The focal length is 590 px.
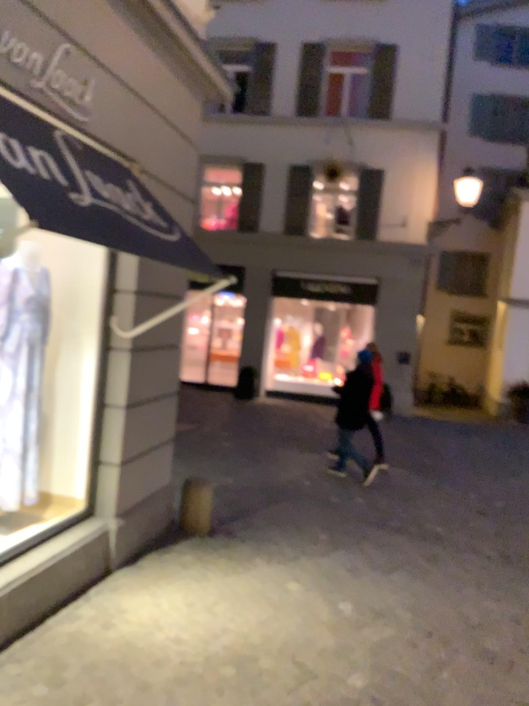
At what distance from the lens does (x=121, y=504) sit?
4.34 metres

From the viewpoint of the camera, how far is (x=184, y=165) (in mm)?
4453

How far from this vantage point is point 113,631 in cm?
332

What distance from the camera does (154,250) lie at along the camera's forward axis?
8.98 ft

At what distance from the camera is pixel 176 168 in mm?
4348

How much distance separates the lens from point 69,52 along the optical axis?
3.12 metres

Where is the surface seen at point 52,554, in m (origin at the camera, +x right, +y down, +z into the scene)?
(-1.24, 1.22, 3.48)

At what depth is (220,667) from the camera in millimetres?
3119

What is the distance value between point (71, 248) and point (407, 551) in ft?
11.7

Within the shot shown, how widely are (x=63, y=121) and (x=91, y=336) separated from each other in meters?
1.57

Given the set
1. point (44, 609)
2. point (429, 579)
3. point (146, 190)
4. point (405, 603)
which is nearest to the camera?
point (44, 609)

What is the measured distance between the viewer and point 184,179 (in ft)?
14.8

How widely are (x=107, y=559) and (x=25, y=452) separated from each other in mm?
995

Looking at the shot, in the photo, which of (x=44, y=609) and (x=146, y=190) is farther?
(x=146, y=190)

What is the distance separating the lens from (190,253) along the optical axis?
3148 millimetres

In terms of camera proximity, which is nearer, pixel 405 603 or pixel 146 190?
pixel 146 190

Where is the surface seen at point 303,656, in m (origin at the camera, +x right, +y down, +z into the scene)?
(0.22, 1.74, 3.32)

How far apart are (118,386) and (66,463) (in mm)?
696

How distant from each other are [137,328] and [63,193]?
1951 millimetres

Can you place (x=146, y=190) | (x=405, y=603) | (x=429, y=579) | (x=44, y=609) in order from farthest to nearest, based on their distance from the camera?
(x=429, y=579), (x=405, y=603), (x=146, y=190), (x=44, y=609)

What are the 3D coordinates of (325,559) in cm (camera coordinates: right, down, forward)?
(49, 170, 470)

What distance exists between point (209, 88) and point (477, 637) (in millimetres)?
4284

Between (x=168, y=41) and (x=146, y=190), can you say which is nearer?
(x=146, y=190)
